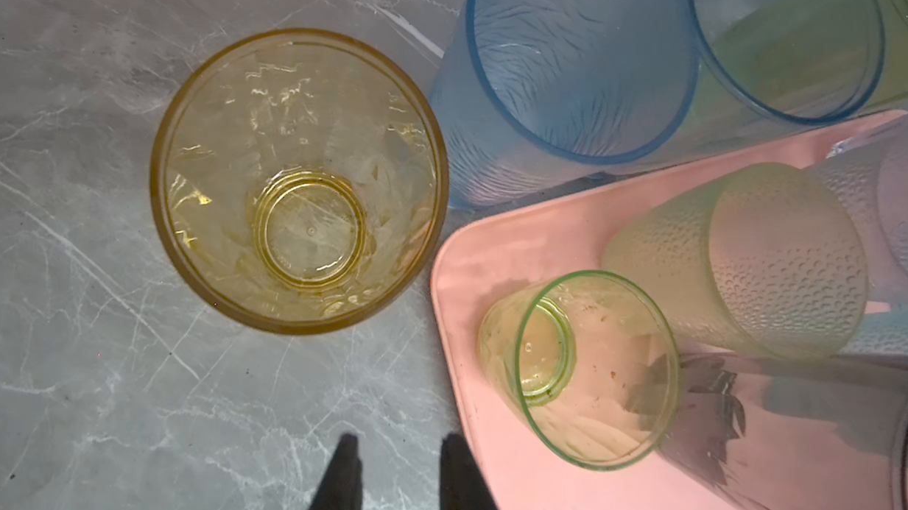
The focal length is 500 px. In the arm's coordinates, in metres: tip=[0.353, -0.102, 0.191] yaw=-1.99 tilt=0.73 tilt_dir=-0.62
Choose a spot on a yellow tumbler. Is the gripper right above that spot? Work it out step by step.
Yellow tumbler: at (299, 181)
Where the gripper would land: (347, 368)
Error right in the picture: about -0.029 m
Error up in the picture: about 0.093 m
Picture right, in the arm's axes = (cos(yaw), sin(yaw)) = (cos(-1.99), sin(-1.99)) = (-0.407, -0.913)
Picture up, in the arm's axes = (-sin(yaw), cos(yaw)) = (0.913, -0.407)
Move = error right * picture right + error up * picture up = -0.029 * (-0.407, -0.913) + 0.093 * (0.913, -0.407) = (0.097, -0.011) m
Goal = tip + move = (0.353, -0.102) + (0.097, -0.011) = (0.450, -0.113) m
Length of the move = sqrt(0.097^2 + (-0.011)^2) = 0.098 m
Lined up (within 0.02 m)? 0.098 >= 0.02, so no
